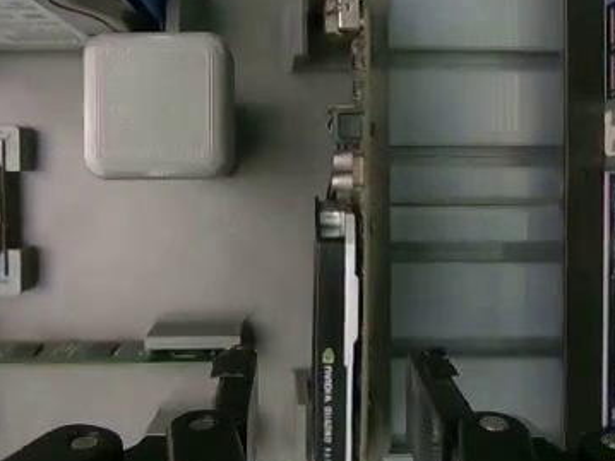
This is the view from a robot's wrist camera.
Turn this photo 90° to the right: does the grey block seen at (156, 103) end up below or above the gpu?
above
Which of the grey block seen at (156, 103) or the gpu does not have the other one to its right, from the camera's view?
the gpu
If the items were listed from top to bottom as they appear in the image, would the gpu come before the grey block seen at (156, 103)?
no
